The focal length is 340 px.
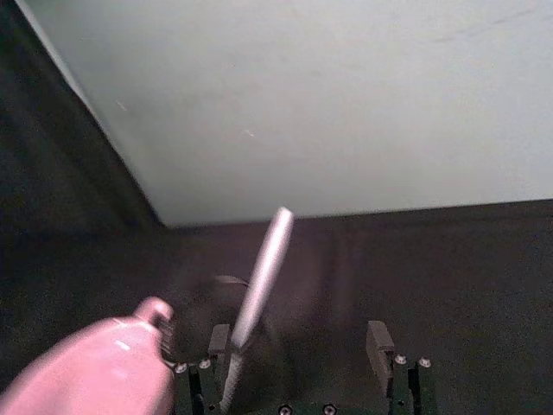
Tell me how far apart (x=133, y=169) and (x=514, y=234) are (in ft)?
3.096

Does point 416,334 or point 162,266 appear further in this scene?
point 162,266

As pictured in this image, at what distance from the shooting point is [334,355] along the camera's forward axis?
0.340 metres

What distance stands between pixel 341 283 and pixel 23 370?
44.1 centimetres

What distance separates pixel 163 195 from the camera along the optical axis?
1034 millimetres

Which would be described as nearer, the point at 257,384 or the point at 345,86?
the point at 257,384

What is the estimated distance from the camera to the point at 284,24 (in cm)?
65.1

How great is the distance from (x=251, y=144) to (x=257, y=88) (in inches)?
5.60

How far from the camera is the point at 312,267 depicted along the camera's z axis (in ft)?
1.437

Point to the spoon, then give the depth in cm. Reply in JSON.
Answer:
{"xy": [260, 286], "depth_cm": 25.0}

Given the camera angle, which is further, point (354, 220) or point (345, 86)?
point (345, 86)

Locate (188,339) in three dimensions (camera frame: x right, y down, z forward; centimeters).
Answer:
(-7.8, 11.7, 30.2)

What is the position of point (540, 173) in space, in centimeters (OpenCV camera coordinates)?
(53.7, -7.0, 68.5)

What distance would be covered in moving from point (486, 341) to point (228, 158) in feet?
2.305

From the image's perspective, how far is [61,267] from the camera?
2.102ft

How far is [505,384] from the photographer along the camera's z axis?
0.889 ft

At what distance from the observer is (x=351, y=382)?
1.034ft

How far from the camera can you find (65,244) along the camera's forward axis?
0.723m

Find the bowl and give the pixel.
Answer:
(96,373)
